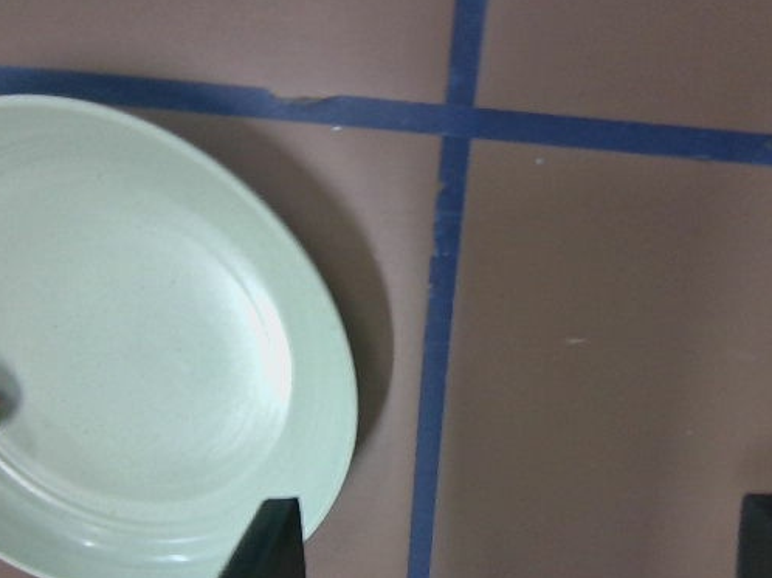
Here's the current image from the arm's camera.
What is the forward (approach-axis) distance from the jaw tips to the plate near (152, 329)? Roughly is fine. Answer: 11 centimeters
State whether the plate appears left or right of the gripper. Answer: left
Up-down offset from the TCP line to the plate, per the wrist camera? Roughly is fine. Answer: up by 2 centimeters
